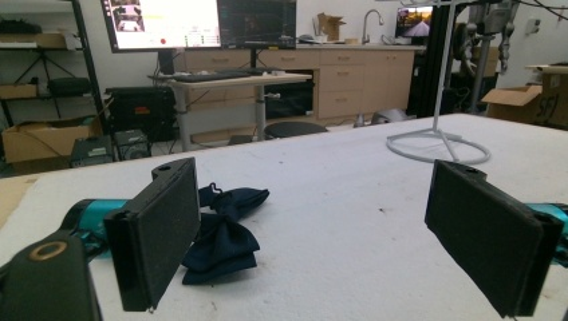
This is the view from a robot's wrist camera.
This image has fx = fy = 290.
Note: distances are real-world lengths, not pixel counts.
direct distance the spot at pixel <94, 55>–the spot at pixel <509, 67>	5.0m.
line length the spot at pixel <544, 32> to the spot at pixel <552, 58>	0.4m.
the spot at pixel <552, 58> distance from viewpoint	3.8m.
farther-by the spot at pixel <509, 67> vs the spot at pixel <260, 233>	3.7m.
